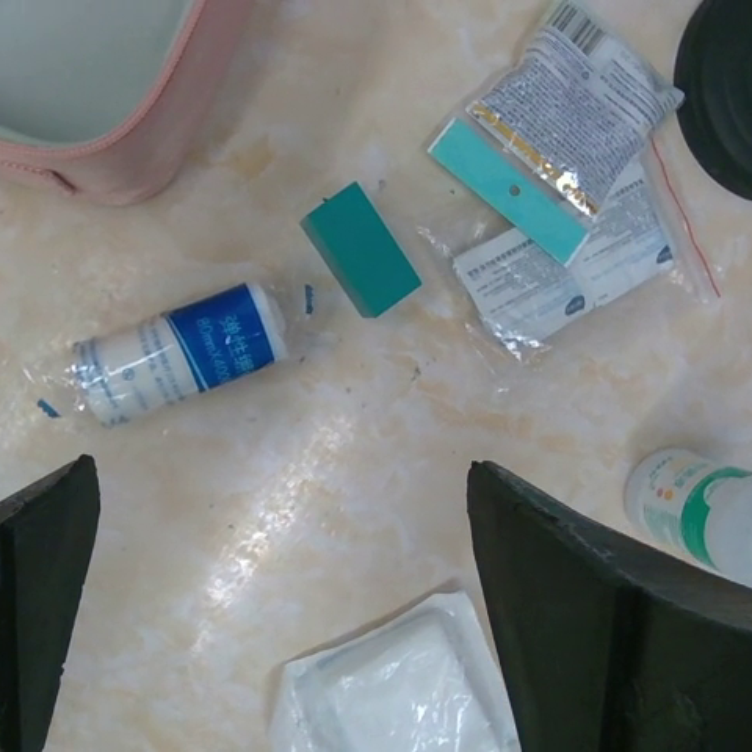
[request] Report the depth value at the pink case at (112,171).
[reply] 22.5 centimetres
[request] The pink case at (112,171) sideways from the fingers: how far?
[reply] 5.8 centimetres left
